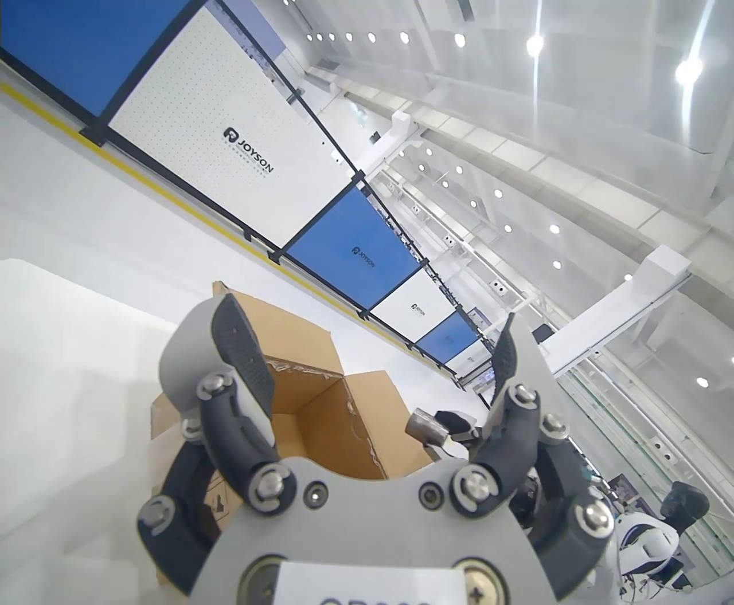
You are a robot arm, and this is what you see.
Taking 8m as the threshold, is the point at (384, 319) beyond it from the camera? (yes/no)
No.
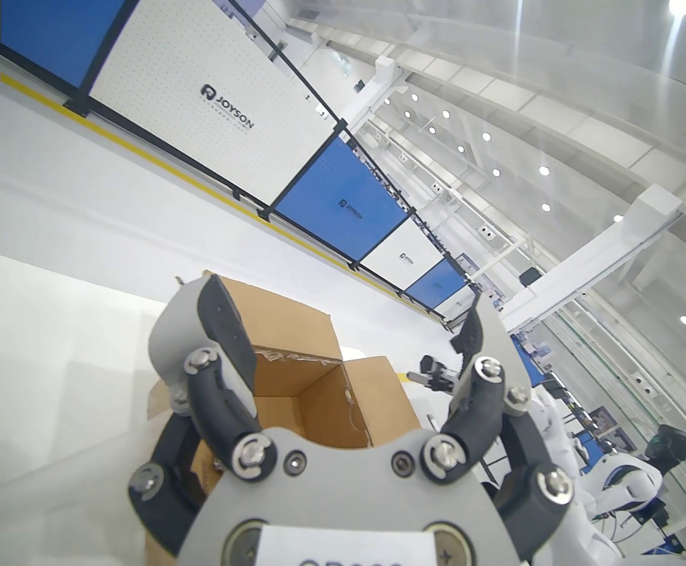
Taking 0.6m as the threshold, is the point at (110, 44) beyond it from the camera? (yes/no)
Yes.
